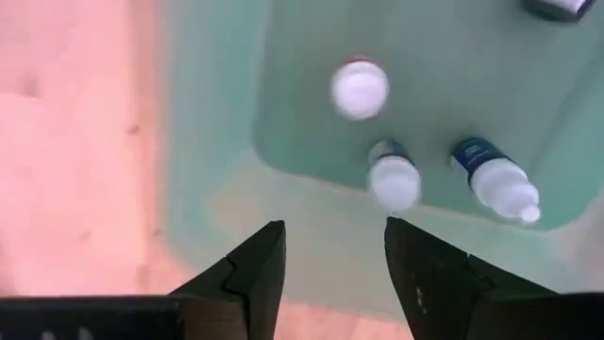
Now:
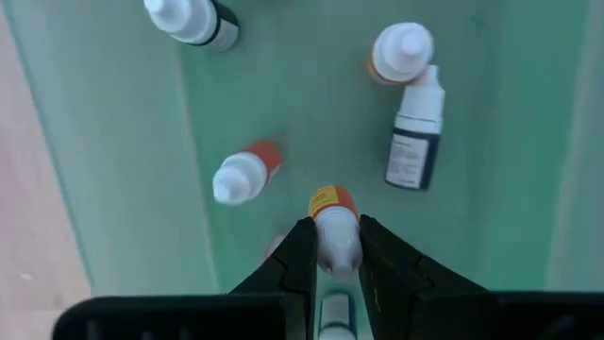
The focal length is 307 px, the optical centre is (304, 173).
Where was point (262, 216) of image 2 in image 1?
[337, 21]
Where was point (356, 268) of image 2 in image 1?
on the gripper
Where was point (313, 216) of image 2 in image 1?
on the gripper
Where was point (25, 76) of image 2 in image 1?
out of view
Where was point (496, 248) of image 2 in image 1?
[574, 132]
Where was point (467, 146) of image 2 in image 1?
out of view
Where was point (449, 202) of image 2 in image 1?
[558, 62]
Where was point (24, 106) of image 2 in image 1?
out of view
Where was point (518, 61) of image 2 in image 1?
out of view
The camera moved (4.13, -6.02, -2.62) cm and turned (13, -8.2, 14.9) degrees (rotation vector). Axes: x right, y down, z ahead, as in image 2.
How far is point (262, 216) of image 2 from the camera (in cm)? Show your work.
In image 1: (337, 21)
Lens distortion: small
With the camera's turn undone = (337, 21) rotated by (-13, 8.2, -14.9) degrees = (348, 89)
Shift in y = 89 − 216 = -127 px
Pixels from centre = 89 − 173 = -84 px
Depth = (focal length × move down − pixels from centre × move ahead) ÷ shift = (307 × (-6.02) − (-84) × (-2.62)) ÷ (-127) = (-1848.14 − 220.08) ÷ (-127) = -2068.22 ÷ (-127) = 16.3 cm
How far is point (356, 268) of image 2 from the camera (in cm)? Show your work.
In image 1: it moves with the camera, so can't triangulate
Estimated depth ≈ 8.6 cm
